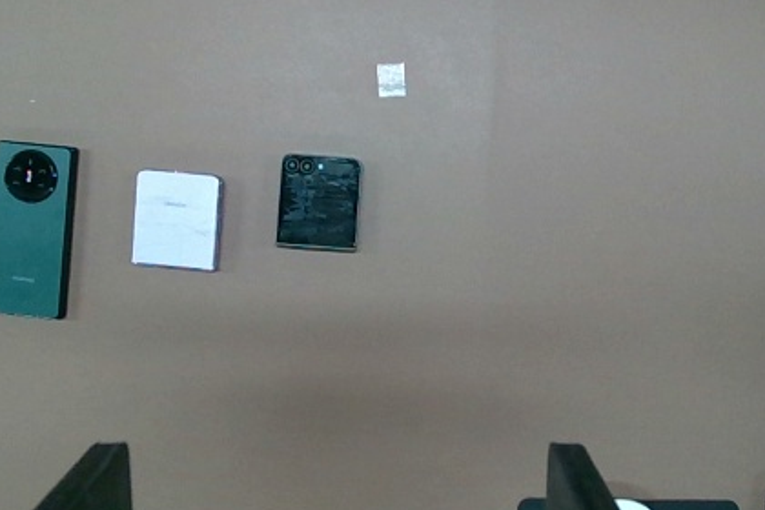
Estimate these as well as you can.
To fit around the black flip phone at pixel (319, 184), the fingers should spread 7.1 cm.
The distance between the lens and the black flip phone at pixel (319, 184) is 63.7 cm.
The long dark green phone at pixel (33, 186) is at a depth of 63.0 cm.
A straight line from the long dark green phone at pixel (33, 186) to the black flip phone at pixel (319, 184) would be 25.6 cm long.
